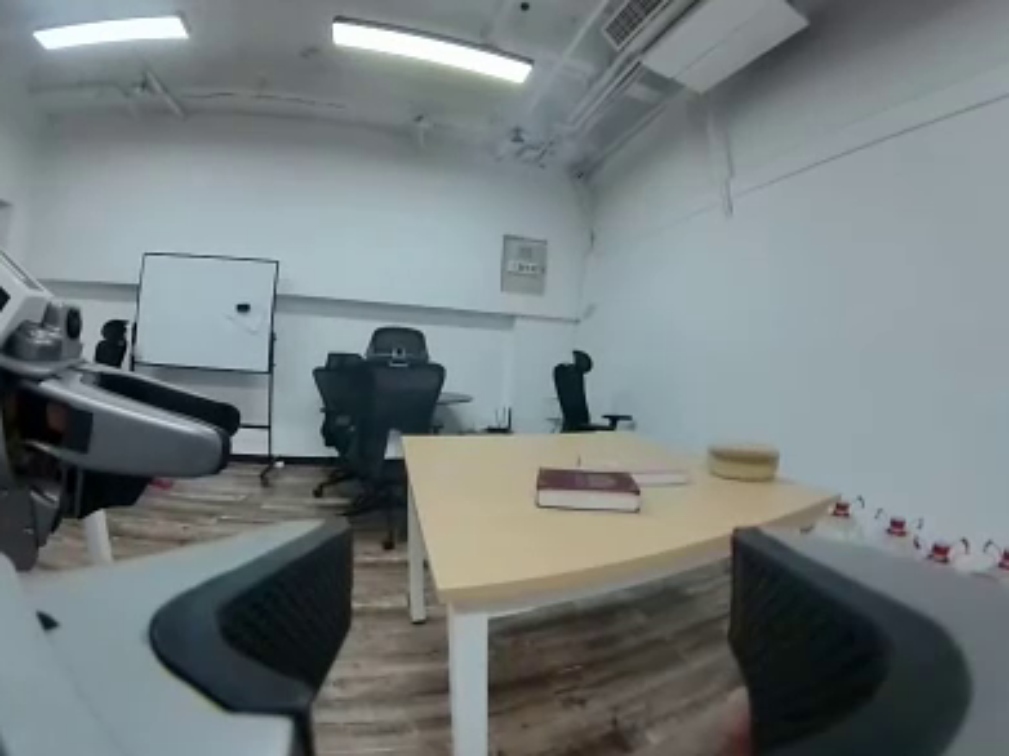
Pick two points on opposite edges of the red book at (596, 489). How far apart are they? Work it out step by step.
Real size ~ 21.2 cm
Endpoints: (537, 487), (637, 492)
Size in the image = sqrt((637 - 537)**2 + (492 - 487)**2) = 100 px
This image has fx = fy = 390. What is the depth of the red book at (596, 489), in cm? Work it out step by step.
Depth = focal length * real size / size in the image = 390 * 21.2 / 100 = 82.7 cm
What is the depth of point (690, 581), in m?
1.675
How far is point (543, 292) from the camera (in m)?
3.706
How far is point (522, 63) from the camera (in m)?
2.013
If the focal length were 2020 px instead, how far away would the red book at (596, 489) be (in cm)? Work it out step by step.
Depth = focal length * real size / size in the image = 2020 * 21.2 / 100 = 428.2 cm
